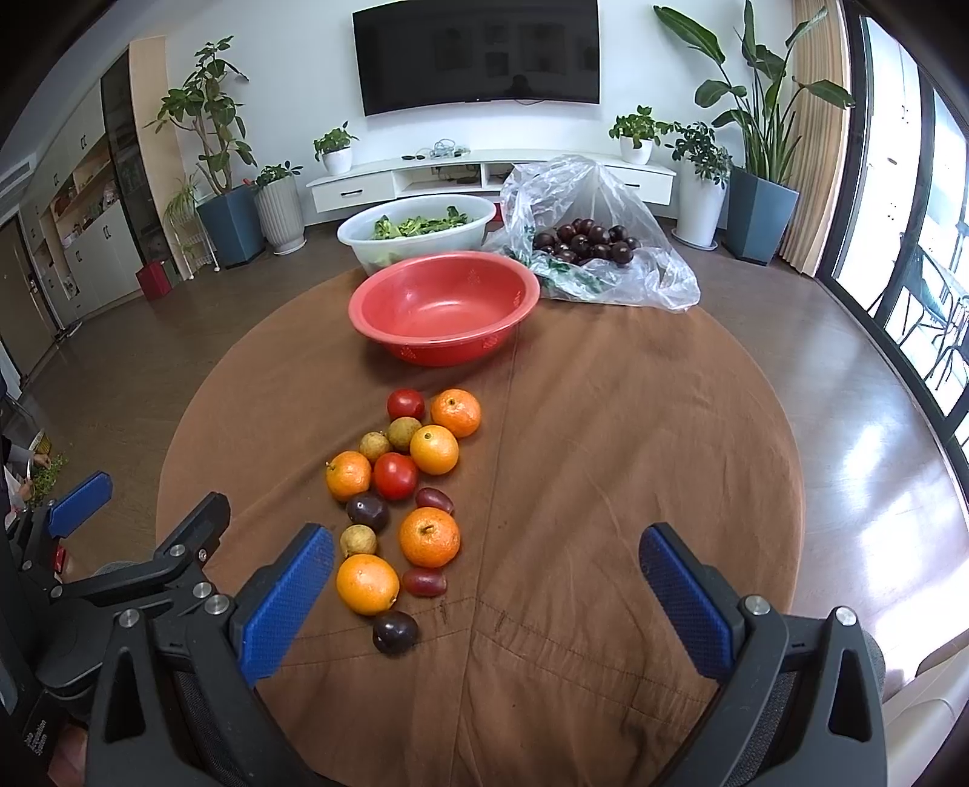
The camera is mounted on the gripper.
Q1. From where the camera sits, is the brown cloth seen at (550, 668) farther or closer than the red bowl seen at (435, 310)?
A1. closer

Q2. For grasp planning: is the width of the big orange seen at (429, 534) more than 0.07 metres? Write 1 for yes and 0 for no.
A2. 0

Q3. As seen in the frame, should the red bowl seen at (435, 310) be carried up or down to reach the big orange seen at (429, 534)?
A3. down

